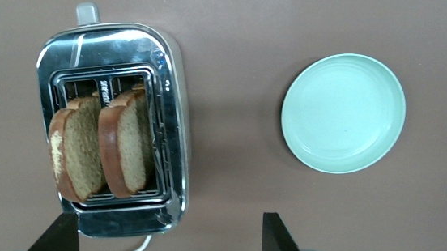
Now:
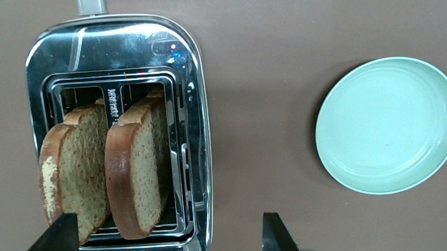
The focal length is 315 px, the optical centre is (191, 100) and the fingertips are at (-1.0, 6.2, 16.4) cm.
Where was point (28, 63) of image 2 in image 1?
[39, 62]
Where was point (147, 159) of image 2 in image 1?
[132, 135]
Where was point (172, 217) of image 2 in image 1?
[154, 185]
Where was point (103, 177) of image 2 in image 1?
[98, 153]
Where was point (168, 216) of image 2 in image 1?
[151, 185]
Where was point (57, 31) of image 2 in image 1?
[60, 37]
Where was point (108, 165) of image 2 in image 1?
[100, 136]
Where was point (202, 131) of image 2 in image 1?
[175, 112]
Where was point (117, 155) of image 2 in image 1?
[107, 128]
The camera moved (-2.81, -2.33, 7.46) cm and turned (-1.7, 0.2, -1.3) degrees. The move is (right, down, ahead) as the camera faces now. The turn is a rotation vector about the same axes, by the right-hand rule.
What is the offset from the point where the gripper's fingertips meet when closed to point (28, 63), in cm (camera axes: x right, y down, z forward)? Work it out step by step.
Match in image 1: (39, 62)
Lens distortion: small
Corrected for the turn = (39, 62) rotated by (1.7, -0.2, 1.3) degrees = (38, 49)
Disparity in y = 49 − 63 = -14 px
Pixels from centre = 49 − 100 = -51 px
Depth = (focal length × move down − pixels from centre × move ahead) / disparity = (315 × (-2.33) − (-51) × 7.46) / (-14) = (-733.95 − (-380.46)) / (-14) = -353.49 / (-14) = 25.2 cm
Right of the camera = (x − centre x) × depth / focal length = (28 − 191) × 25.2 / 315 = -13.0 cm
Down from the camera = (y − centre y) × depth / focal length = (63 − 100) × 25.2 / 315 = -3.0 cm
Offset = (right, down, depth) − fingertips = (-13.0, -3.0, 25.2) − (-1.0, 6.2, 16.4) = (-12.0, -9.2, 8.8) cm
Between the fingers? no
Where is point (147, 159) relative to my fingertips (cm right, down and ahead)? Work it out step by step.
Match in image 1: (132, 135)
Lens distortion: small
Corrected for the turn = (132, 135) rotated by (1.7, -0.2, 1.3) degrees = (130, 124)
Disparity in y = 124 − 159 = -35 px
Pixels from centre = 124 − 100 = 24 px
Depth = (focal length × move down − pixels from centre × move ahead) / disparity = (315 × (-2.33) − 24 × 7.46) / (-35) = (-733.95 − 179.04) / (-35) = -912.99 / (-35) = 26.1 cm
Right of the camera = (x − centre x) × depth / focal length = (147 − 191) × 26.1 / 315 = -3.6 cm
Down from the camera = (y − centre y) × depth / focal length = (159 − 100) × 26.1 / 315 = 4.9 cm
Offset = (right, down, depth) − fingertips = (-3.6, 4.9, 26.1) − (-1.0, 6.2, 16.4) = (-2.6, -1.3, 9.7) cm
Between the fingers? no
